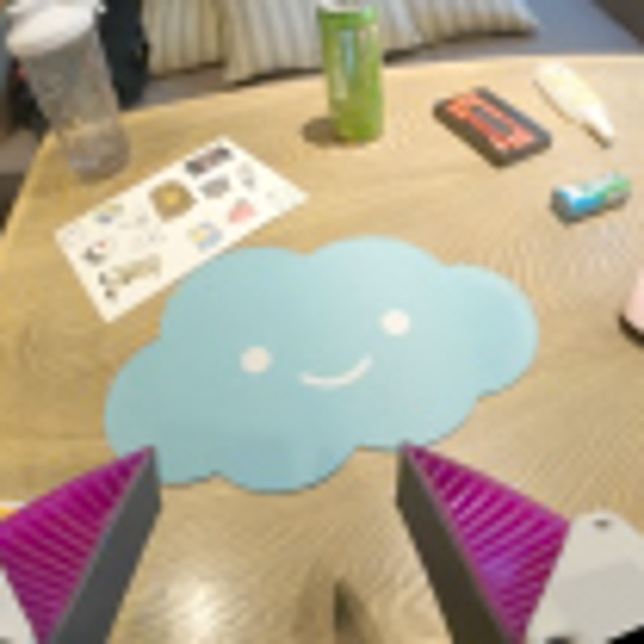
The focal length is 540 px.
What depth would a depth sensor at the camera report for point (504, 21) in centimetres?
108 centimeters.
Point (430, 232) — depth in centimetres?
46 centimeters.
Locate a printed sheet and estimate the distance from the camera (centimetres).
(176, 219), 50 centimeters
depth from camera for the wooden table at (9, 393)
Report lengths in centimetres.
39 centimeters.
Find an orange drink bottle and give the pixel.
No orange drink bottle visible.
